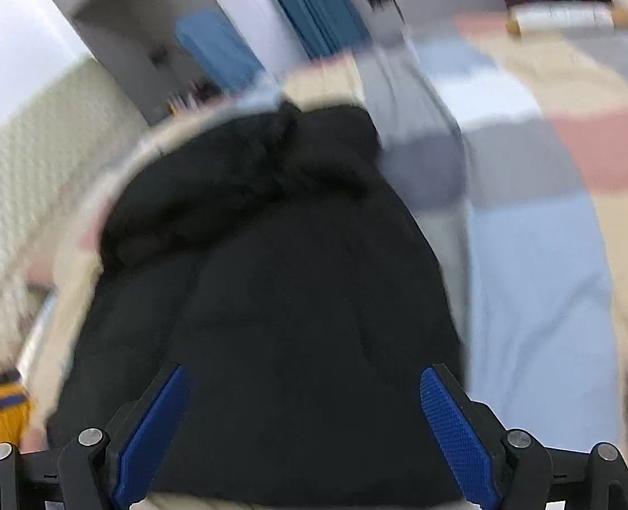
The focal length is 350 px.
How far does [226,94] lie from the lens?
46.44 inches

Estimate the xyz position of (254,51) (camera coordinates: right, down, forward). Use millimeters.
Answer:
(-267, -957, 1397)

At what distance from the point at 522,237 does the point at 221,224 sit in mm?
354

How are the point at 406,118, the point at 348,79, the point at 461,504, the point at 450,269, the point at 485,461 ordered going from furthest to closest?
the point at 348,79, the point at 406,118, the point at 450,269, the point at 461,504, the point at 485,461

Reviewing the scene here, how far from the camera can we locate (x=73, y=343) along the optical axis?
1.774ft

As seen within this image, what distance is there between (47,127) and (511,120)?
128.8cm

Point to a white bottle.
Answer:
(562, 18)

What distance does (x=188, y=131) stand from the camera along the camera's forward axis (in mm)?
969

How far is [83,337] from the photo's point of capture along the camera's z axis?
464mm

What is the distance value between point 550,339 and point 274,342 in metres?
0.232

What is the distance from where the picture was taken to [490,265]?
11.25 inches

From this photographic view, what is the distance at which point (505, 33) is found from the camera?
1.958 ft

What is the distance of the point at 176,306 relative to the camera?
384 millimetres

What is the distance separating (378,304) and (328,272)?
7.1 centimetres

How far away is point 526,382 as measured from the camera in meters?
0.210

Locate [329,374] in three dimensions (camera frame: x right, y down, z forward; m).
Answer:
(0.012, 0.089, 0.246)

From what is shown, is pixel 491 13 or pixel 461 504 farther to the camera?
pixel 491 13
